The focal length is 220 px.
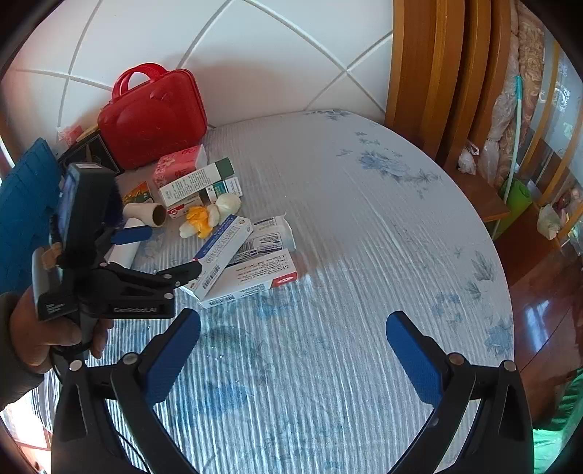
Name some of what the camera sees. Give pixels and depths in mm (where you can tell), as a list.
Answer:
- white headboard (226, 73): 496 mm
- red case (153, 116): 411 mm
- bed sheet (328, 218): 363 mm
- wooden floor (539, 313)

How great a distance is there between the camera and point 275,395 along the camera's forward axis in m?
0.22

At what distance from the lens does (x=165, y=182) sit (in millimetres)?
430

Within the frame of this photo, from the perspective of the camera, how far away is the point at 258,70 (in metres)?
0.51

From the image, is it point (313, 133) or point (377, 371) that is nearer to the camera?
point (377, 371)

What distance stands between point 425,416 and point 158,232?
52.7cm

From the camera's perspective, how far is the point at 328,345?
0.25 metres

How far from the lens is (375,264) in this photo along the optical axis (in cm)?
30.8

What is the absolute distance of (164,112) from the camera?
415 millimetres

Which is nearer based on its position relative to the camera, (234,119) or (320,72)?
(320,72)

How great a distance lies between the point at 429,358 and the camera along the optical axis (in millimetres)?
66

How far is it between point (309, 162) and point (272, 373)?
15.97 inches

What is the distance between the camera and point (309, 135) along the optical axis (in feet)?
1.74

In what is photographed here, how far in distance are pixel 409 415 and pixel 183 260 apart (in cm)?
40.2

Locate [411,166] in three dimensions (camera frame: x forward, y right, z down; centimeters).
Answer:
(43.4, 27.2, -18.1)

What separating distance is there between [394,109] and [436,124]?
169 millimetres

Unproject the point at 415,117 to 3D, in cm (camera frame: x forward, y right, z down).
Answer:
(57.8, 42.0, -43.7)

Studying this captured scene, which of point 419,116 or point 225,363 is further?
point 419,116
